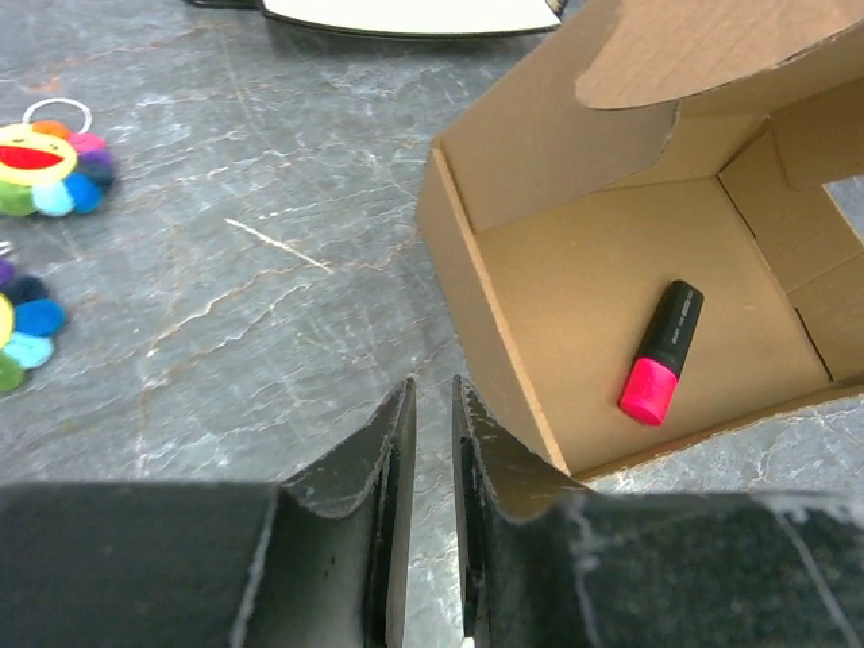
Prompt: Suppose a half-photo thumbnail must include the part of the box at (610, 145). Which half, left or right, should it show?
Response: Right.

Prompt: Turning the photo 90 degrees so its left edge becomes the bottom, would the flower toy at (56, 169) be below or above the gripper?
Response: Below.

Prompt: During a right-to-left gripper sweep in the camera's view, is the flower toy at (56, 169) reached after or before the gripper's present spot?
Response: After.

